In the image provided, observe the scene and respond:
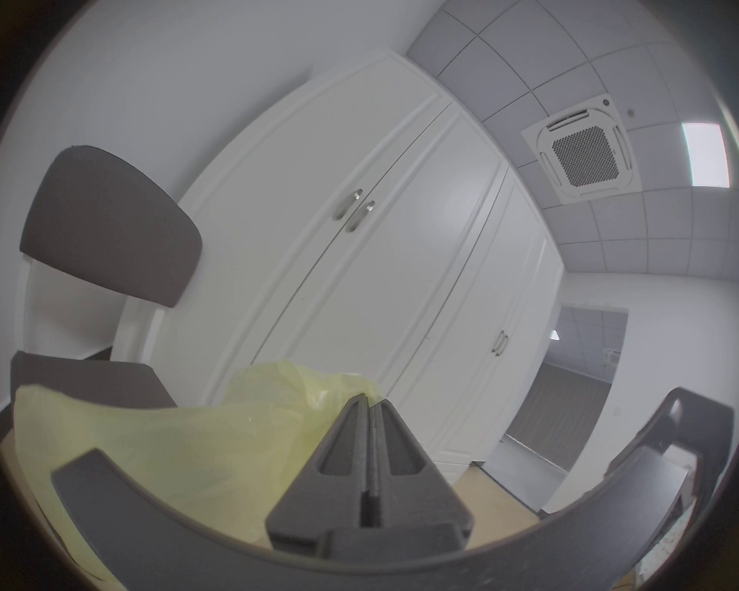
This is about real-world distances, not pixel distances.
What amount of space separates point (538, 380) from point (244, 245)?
7145 millimetres

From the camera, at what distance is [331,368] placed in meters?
0.518

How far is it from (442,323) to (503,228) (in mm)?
488

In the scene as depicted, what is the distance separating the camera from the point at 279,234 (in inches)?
17.50

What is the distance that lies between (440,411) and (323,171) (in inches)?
35.17

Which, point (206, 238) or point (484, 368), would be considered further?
point (484, 368)

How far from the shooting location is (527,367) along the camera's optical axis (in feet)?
2.895

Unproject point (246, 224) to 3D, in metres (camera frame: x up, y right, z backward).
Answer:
(0.171, -0.295, -0.414)

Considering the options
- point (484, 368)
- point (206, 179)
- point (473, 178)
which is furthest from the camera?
point (484, 368)

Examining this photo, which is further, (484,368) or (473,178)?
(484,368)

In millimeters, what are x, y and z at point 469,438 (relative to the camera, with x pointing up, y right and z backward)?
(-697, 488, -781)

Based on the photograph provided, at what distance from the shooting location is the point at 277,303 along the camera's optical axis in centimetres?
45.7

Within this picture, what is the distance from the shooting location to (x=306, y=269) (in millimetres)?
474

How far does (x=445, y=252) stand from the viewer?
2.005ft

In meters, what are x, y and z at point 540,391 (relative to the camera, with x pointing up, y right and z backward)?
(-2.740, 4.933, -4.299)

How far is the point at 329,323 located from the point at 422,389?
1.310 feet

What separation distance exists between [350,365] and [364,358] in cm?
4.5

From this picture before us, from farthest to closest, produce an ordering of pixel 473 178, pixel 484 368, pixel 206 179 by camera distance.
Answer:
pixel 484 368
pixel 473 178
pixel 206 179

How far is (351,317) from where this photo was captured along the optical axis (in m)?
0.525

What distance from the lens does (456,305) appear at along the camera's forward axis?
2.122 feet

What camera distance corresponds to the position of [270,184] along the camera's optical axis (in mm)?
423

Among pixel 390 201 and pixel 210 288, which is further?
pixel 390 201

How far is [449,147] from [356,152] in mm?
368
